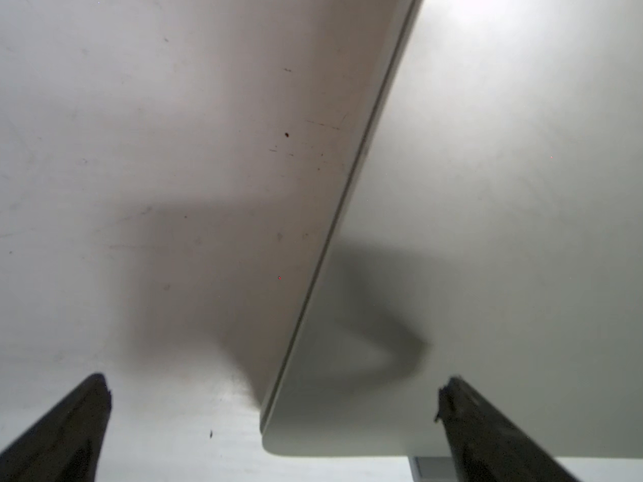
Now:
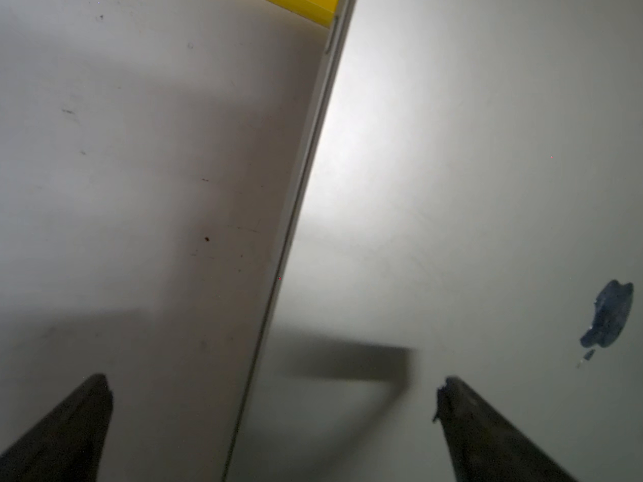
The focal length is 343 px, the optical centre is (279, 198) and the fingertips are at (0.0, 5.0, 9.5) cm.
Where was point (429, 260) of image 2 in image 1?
[545, 184]
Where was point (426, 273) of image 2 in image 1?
[538, 199]
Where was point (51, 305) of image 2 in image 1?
[147, 188]
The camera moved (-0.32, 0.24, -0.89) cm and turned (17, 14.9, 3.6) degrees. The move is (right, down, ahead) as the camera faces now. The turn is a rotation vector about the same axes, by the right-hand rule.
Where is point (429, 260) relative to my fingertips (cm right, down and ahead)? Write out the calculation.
Match in image 1: (545, 184)
Lens distortion: small, but non-square pixels can throw off triangulation
Estimated depth ≈ 9.7 cm
Right of the camera = (x − centre x) × depth ÷ focal length = (429 − 279) × 9.7 ÷ 343 = 4.2 cm
Down from the camera = (y − centre y) × depth ÷ focal length = (260 − 198) × 9.7 ÷ 343 = 1.8 cm
Offset = (right, down, depth) − fingertips = (4.2, 1.8, 9.7) − (0.0, 5.0, 9.5) = (4.2, -3.2, 0.2) cm
Between the fingers? no
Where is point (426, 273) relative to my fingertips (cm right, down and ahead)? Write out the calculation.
Match in image 1: (538, 199)
Lens distortion: small, but non-square pixels can throw off triangulation
Estimated depth ≈ 9.8 cm
Right of the camera = (x − centre x) × depth ÷ focal length = (426 − 279) × 9.8 ÷ 343 = 4.2 cm
Down from the camera = (y − centre y) × depth ÷ focal length = (273 − 198) × 9.8 ÷ 343 = 2.1 cm
Offset = (right, down, depth) − fingertips = (4.2, 2.1, 9.8) − (0.0, 5.0, 9.5) = (4.2, -2.9, 0.3) cm
Between the fingers? no
